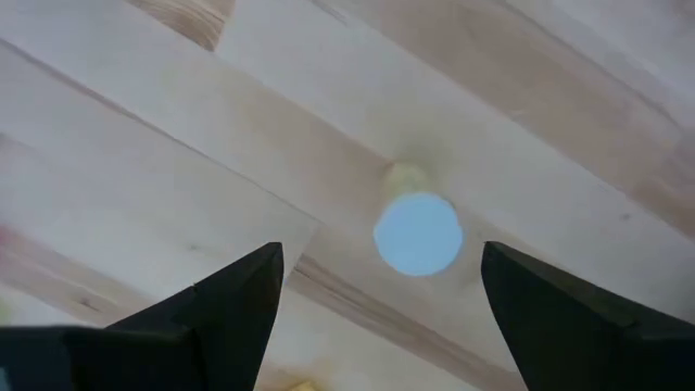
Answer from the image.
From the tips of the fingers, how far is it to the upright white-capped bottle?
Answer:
Roughly 1.3 centimetres
